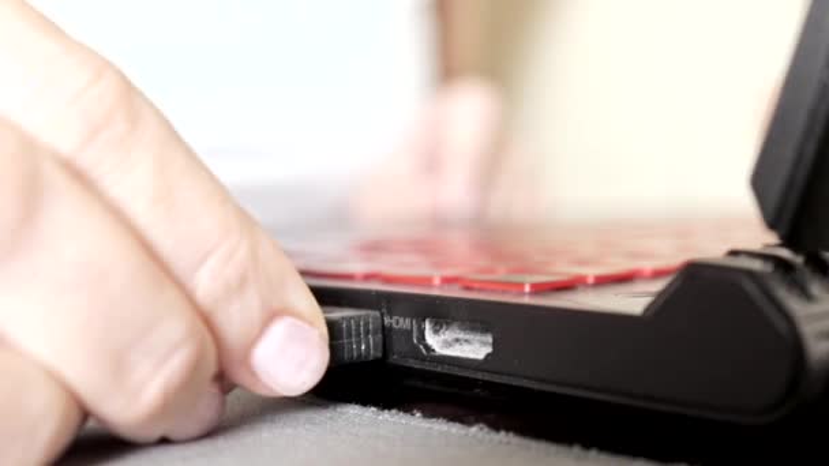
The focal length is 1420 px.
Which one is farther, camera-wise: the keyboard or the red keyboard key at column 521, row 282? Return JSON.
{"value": "keyboard"}
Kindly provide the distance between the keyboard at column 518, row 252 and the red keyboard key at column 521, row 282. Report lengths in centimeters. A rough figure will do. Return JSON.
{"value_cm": 11}
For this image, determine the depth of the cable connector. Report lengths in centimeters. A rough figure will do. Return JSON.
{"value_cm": 31}
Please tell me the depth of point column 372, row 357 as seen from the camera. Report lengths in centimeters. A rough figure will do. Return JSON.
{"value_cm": 31}
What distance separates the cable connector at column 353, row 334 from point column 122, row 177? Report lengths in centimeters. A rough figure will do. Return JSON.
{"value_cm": 6}
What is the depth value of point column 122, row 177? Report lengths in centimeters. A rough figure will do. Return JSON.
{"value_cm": 28}
